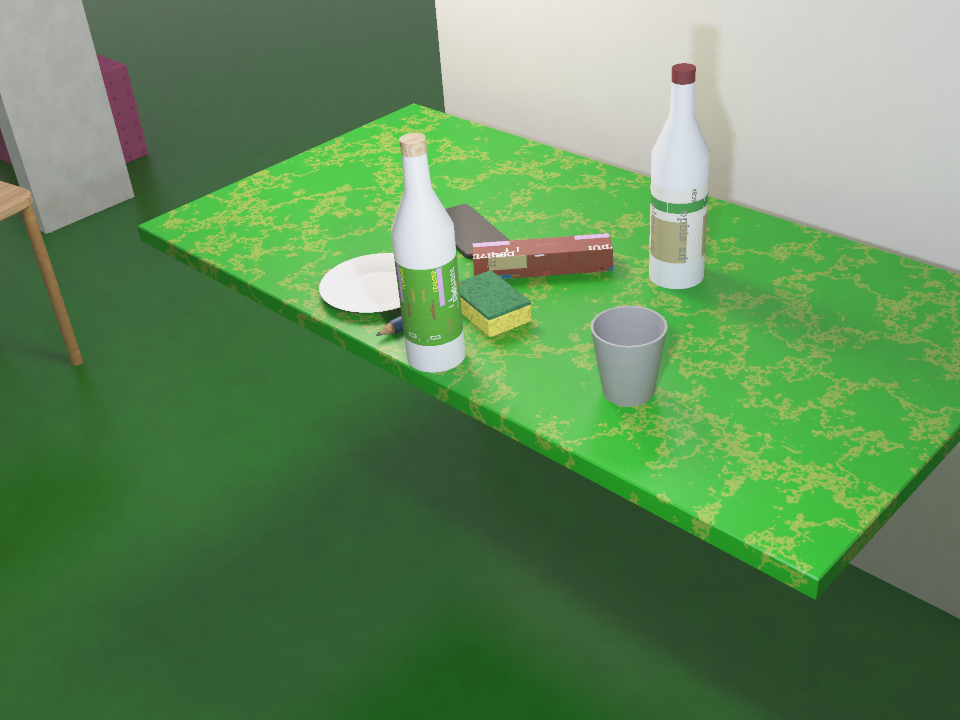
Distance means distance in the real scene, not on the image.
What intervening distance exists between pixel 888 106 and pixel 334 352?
4.982ft

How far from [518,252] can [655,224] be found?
19.9 centimetres

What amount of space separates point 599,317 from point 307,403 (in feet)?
4.46

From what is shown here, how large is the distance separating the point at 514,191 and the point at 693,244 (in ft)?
1.35

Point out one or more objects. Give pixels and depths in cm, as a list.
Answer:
- cup (628, 364): 128.8 cm
- plate (362, 284): 160.5 cm

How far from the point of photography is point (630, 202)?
1765 millimetres

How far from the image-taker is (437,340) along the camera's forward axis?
54.83 inches

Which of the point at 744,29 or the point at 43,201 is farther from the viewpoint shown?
the point at 43,201

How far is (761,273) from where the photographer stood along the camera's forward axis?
1562mm

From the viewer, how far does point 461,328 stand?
141.4 cm

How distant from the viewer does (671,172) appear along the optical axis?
144.8 centimetres

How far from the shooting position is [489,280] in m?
1.53

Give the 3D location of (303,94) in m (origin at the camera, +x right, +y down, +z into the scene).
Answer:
(-0.657, -0.989, 4.175)

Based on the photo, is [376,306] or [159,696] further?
[159,696]

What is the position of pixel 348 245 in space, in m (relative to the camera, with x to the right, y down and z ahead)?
(-0.201, -0.175, 1.713)

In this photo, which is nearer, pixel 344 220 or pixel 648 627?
pixel 344 220

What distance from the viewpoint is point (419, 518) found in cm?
222.5

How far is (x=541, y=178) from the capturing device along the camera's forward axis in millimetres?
1858
